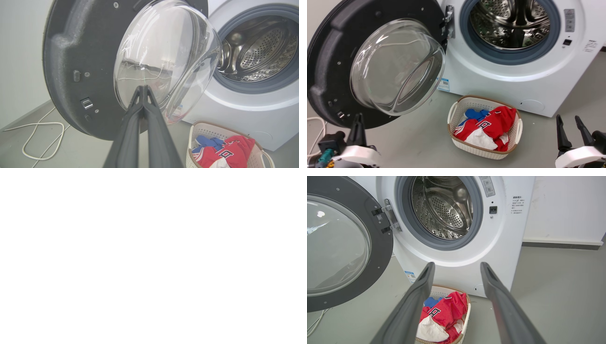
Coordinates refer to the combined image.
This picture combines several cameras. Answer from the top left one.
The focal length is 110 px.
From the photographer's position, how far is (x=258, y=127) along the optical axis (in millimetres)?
539

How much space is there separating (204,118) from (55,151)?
2.644 ft

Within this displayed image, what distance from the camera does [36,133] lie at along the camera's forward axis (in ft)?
2.058

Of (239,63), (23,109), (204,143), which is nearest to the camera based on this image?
(204,143)

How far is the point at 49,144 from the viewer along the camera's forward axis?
58.6cm

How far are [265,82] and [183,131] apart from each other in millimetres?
469

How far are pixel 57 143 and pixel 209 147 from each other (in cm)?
77.0

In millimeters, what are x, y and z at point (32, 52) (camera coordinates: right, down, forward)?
(-625, -152, 595)

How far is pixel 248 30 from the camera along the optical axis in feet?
2.232

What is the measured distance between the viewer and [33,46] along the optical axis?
0.587 metres

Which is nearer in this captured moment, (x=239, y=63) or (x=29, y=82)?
(x=29, y=82)

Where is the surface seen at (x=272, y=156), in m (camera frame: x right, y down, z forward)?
(0.661, 0.406, 0.564)

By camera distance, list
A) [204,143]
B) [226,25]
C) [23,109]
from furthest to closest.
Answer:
[23,109], [204,143], [226,25]

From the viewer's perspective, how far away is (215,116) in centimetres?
60.9

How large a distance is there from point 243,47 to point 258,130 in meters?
0.503

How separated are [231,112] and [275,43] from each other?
1.728ft

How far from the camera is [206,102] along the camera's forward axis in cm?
58.9

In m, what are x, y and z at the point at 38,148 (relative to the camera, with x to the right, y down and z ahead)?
(-0.566, 0.350, 0.559)

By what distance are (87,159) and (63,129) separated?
0.256m

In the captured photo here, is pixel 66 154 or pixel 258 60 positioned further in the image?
pixel 258 60

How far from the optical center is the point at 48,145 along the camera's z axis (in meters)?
0.582

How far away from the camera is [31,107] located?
0.685 metres

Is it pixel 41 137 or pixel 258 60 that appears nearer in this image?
pixel 41 137
